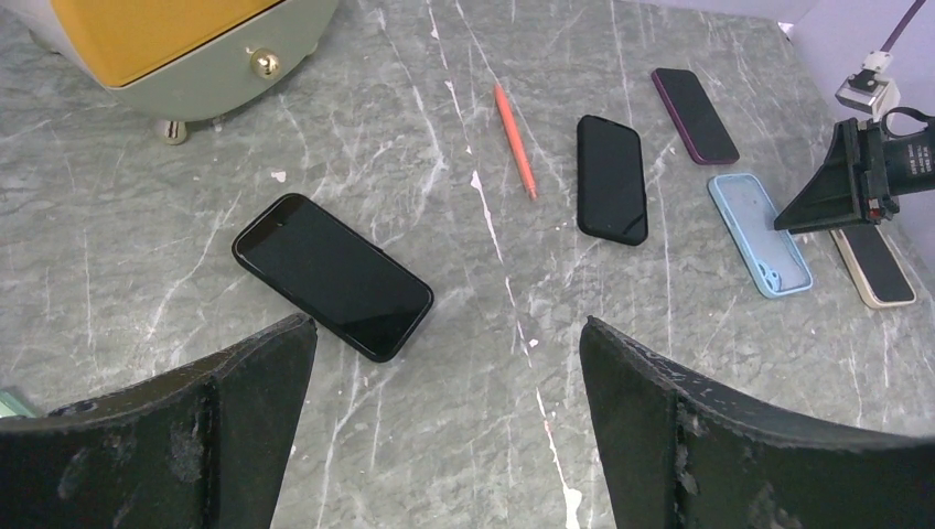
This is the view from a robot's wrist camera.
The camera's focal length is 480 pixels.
From the fingertips, the distance to the black case at x=614, y=234 comes to 362 mm.
Measured at the fingertips, my distance to the dark phone at x=612, y=186 is 395 mm.
